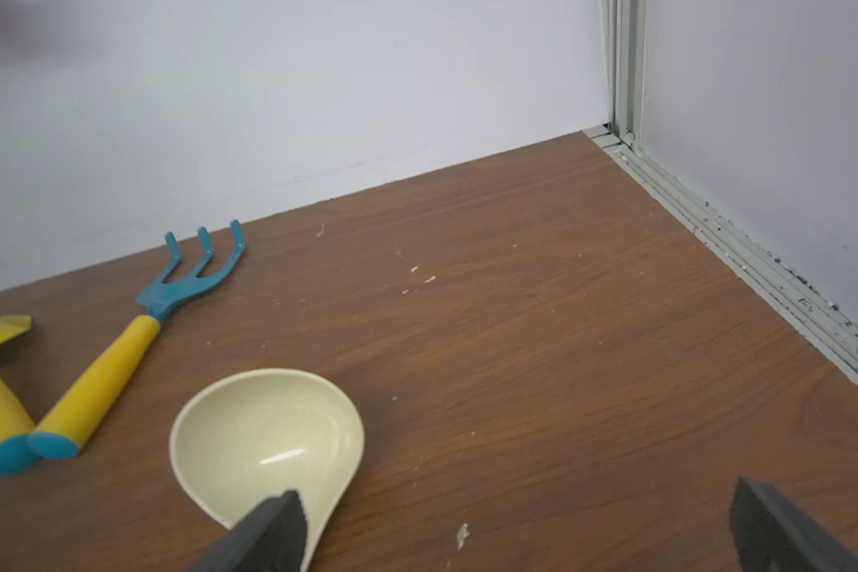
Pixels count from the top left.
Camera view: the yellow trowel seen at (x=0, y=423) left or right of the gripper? Left for the yellow trowel seen at (x=0, y=423).
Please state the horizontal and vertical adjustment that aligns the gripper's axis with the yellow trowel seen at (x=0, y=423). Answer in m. It's 0.321 meters to the left and 0.129 meters down in the gripper's frame.
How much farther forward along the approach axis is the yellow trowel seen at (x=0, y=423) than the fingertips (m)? Roughly 0.150 meters ahead of the tips.
